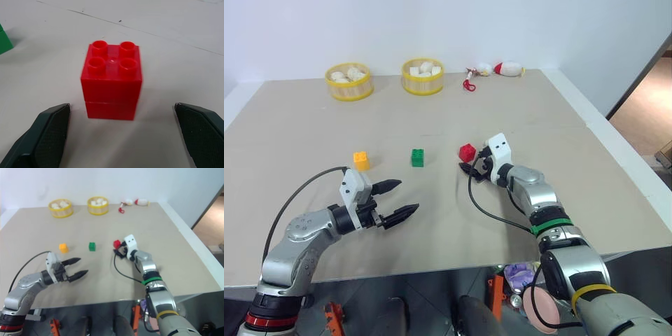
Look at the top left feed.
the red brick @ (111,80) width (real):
3.1cm.
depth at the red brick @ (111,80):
7.8cm.
